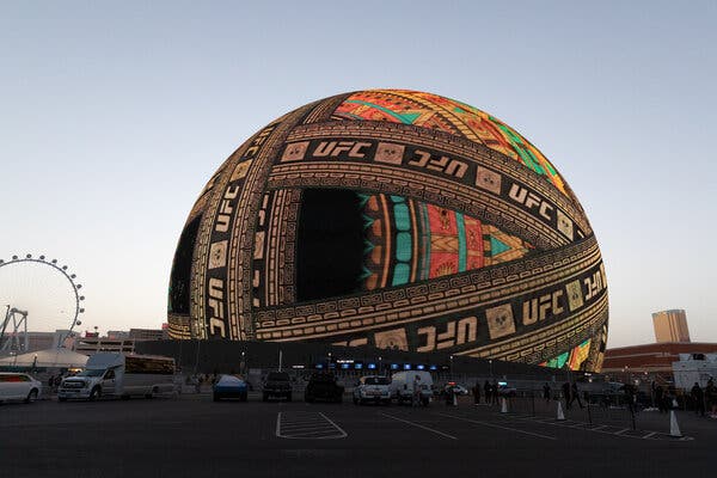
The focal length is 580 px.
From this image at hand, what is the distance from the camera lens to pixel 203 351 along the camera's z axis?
44062 millimetres

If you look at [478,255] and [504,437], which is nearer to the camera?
[504,437]

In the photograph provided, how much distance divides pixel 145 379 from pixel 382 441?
993 inches

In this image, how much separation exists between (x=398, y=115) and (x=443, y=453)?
36.4 meters

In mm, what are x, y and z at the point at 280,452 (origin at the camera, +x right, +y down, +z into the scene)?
(-1329, 3621, 9859)

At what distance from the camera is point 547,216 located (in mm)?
42625

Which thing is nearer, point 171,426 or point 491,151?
point 171,426

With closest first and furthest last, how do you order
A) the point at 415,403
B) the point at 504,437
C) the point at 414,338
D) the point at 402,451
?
the point at 402,451 < the point at 504,437 < the point at 415,403 < the point at 414,338

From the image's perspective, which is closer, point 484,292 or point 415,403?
point 415,403

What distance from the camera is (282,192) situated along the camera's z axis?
138ft

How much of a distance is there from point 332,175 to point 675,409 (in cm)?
2552

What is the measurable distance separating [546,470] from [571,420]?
46.0 ft

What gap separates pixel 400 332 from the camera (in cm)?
3769

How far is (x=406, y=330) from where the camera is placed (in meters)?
37.7

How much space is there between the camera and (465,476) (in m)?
7.74

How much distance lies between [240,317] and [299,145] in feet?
44.3

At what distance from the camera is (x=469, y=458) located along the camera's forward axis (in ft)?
31.4

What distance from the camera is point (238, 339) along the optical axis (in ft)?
136

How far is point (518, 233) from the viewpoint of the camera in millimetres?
40562

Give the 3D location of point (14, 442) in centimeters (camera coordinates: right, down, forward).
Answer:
(-632, 375, 1069)

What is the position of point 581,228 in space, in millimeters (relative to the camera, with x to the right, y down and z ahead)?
(17493, -797, 45594)

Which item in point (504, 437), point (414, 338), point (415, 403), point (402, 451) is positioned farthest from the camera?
point (414, 338)

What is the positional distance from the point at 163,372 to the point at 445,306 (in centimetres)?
1817
